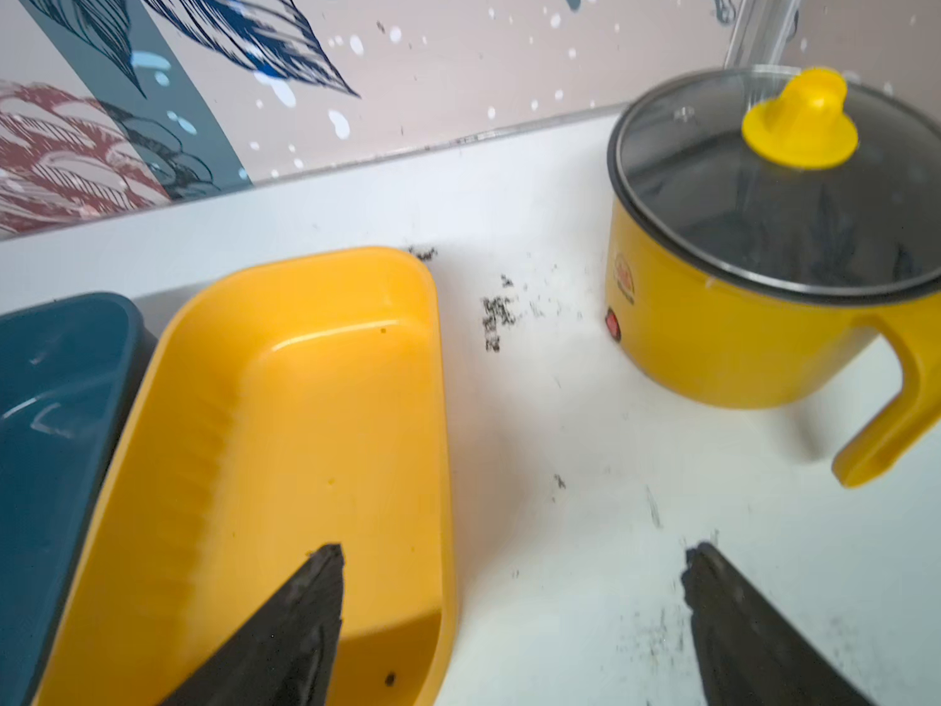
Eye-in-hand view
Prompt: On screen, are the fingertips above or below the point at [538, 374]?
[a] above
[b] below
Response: [b] below

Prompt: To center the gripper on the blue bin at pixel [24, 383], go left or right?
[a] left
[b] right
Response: [a] left

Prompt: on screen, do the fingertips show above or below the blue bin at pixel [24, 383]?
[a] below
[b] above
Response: [a] below

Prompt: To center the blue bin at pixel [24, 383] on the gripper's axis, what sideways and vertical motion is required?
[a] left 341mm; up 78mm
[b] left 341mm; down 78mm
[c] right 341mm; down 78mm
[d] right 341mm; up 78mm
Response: [b] left 341mm; down 78mm

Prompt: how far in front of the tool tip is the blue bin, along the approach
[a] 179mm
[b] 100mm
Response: [a] 179mm

